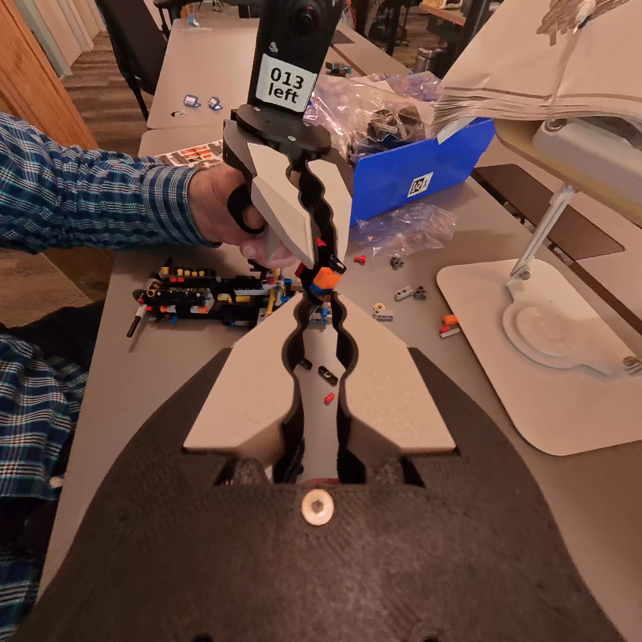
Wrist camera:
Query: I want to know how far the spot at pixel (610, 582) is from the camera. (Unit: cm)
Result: Around 18.6cm.
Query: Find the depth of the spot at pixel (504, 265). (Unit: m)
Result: Its depth is about 0.357m.
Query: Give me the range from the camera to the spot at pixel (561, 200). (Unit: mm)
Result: 226mm, roughly.
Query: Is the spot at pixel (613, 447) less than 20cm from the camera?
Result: no
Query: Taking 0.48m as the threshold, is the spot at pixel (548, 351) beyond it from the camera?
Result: no
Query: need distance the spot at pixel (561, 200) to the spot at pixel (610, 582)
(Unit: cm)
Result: It comes to 28.4cm.
